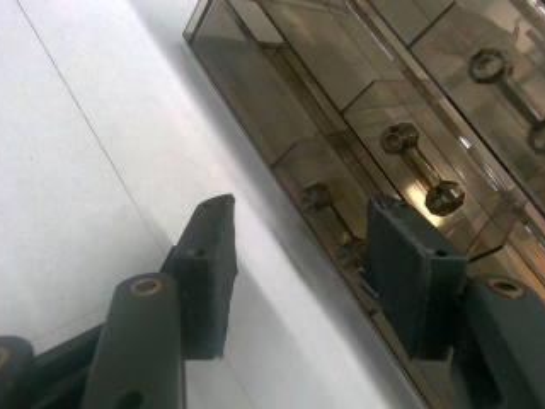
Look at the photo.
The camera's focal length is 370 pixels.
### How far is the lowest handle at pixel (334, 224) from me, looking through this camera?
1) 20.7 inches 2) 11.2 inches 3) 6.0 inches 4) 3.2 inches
3

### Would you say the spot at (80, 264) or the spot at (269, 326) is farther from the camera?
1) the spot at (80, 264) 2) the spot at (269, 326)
2

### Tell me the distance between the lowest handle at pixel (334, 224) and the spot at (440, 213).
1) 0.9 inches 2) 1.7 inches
2

